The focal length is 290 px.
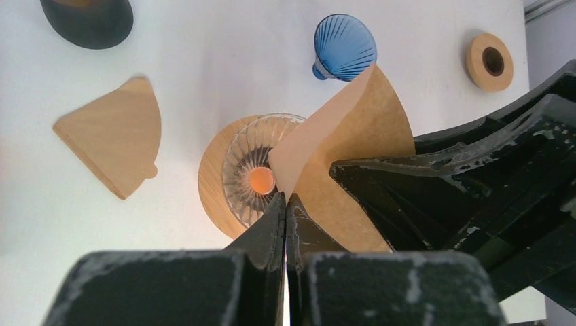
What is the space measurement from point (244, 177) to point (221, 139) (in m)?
0.040

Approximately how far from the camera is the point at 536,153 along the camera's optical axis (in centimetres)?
9.1

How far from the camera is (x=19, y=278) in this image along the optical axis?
0.305m

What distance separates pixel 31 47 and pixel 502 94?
2.638 ft

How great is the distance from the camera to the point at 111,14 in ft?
1.065

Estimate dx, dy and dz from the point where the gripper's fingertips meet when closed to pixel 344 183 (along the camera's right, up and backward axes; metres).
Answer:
(0.032, 0.007, -0.014)

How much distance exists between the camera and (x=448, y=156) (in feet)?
0.438

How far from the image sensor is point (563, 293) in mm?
105

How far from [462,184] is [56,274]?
15.63 inches

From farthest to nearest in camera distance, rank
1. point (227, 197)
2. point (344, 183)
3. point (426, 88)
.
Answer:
point (426, 88) > point (227, 197) > point (344, 183)

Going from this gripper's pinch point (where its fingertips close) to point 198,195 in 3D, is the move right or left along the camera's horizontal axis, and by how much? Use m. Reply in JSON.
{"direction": "left", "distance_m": 0.117}

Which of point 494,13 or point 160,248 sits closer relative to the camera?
point 160,248

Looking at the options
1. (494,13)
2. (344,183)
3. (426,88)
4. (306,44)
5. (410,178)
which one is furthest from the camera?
(494,13)

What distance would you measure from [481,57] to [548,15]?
0.283m

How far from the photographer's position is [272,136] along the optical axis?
0.859ft

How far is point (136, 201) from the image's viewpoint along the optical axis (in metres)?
0.353

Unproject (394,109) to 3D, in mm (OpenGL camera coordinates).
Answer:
(53, 28, -147)

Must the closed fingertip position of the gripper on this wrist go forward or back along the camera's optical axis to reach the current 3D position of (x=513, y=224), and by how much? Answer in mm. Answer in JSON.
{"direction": "back", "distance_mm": 44}

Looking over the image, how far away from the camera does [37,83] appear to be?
0.330 m

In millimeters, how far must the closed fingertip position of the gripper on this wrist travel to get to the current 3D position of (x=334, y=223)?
36

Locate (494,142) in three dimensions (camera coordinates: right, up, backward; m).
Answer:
(0.079, 0.008, -0.111)

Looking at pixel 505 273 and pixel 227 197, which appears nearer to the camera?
pixel 505 273

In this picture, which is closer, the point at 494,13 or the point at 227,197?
the point at 227,197

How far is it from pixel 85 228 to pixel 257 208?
21.8 centimetres

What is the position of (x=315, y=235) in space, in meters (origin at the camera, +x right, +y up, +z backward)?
(0.008, -0.022, -0.090)

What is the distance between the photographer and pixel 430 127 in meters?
0.535

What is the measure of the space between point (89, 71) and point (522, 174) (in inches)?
16.74
